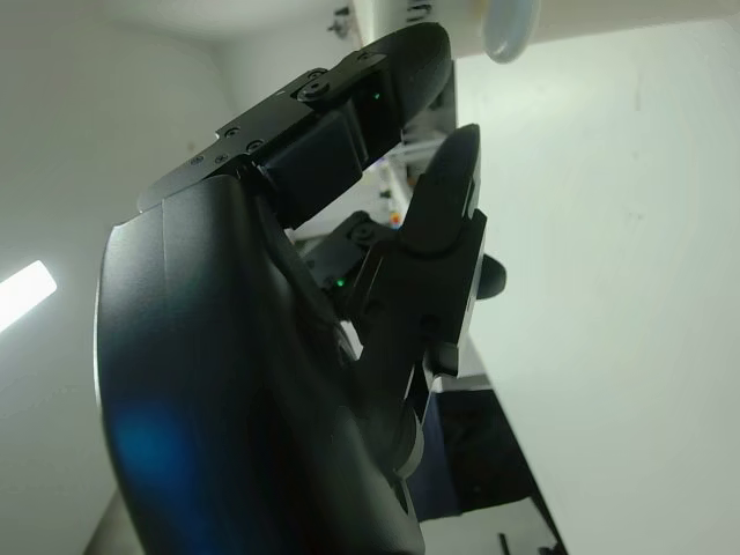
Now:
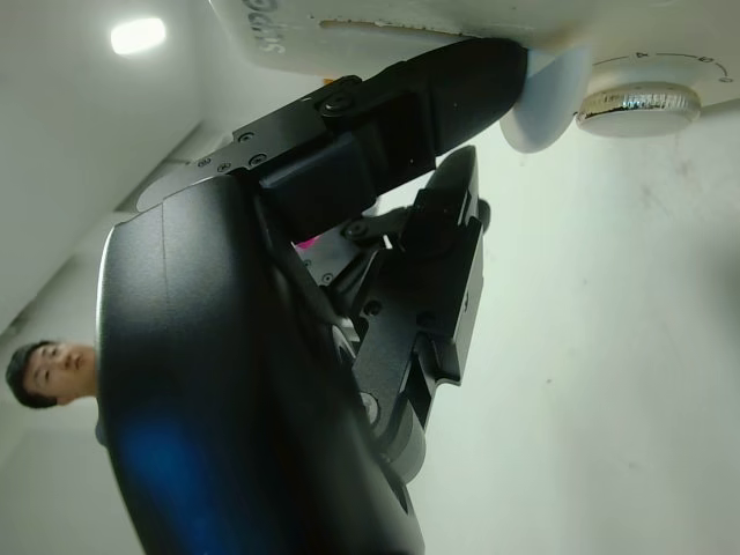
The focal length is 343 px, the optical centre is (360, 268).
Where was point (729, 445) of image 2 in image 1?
out of view
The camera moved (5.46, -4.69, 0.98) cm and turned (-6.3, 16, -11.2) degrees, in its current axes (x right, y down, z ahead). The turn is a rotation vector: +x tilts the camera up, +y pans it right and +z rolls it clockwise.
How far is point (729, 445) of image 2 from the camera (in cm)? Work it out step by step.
Match in image 1: out of view, so can't triangulate
Depth by eye ~ 11.3 cm
